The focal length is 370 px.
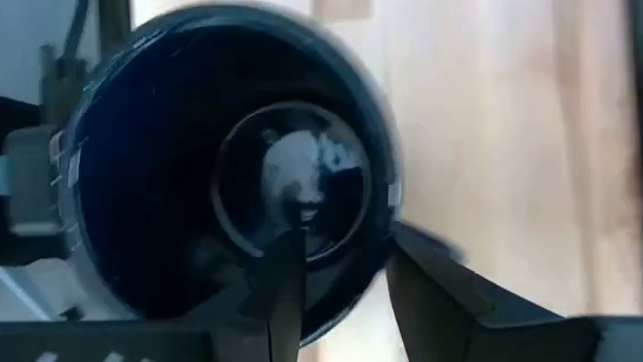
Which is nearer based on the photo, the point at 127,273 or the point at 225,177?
the point at 127,273

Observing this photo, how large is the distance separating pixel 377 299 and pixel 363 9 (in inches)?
5.67

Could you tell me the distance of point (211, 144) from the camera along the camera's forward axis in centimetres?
14.7

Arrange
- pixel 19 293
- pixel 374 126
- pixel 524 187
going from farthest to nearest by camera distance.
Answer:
pixel 19 293 > pixel 524 187 > pixel 374 126

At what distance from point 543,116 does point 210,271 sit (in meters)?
0.163

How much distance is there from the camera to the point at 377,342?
7.15 inches

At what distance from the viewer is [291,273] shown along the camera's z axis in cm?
7.6

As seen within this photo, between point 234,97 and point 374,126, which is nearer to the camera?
point 374,126

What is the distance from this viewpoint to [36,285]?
1.036 meters

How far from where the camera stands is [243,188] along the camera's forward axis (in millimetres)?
154

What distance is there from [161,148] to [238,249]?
52mm

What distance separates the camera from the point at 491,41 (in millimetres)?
174

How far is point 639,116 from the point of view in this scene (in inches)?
6.51

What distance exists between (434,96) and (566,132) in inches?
2.45

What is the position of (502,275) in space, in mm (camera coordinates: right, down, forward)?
(86, 45, 174)

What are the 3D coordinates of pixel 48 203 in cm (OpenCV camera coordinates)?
(-11.3, 0.9, 14.7)

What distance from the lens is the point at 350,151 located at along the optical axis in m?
0.144

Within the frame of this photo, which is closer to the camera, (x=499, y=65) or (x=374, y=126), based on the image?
(x=374, y=126)

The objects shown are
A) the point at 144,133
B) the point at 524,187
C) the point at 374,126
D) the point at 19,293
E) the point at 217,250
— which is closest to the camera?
the point at 374,126

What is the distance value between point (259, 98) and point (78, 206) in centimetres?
7.2

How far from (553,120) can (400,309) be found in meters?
0.132

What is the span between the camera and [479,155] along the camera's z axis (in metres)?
0.175

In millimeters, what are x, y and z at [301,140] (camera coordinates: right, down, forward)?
(-8, -16, 149)
